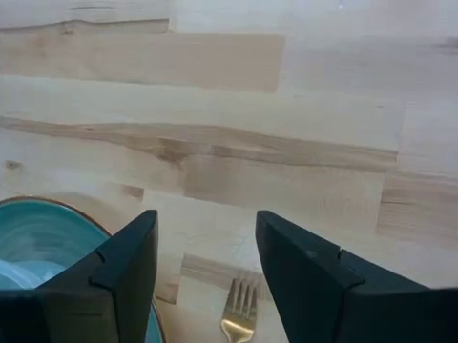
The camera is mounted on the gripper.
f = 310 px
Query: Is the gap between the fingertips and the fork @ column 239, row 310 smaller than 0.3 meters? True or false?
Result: True
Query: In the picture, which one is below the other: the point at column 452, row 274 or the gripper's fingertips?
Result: The point at column 452, row 274
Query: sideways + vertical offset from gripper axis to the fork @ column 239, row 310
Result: Right 0.029 meters, then down 0.122 meters
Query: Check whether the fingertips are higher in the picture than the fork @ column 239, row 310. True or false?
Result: True
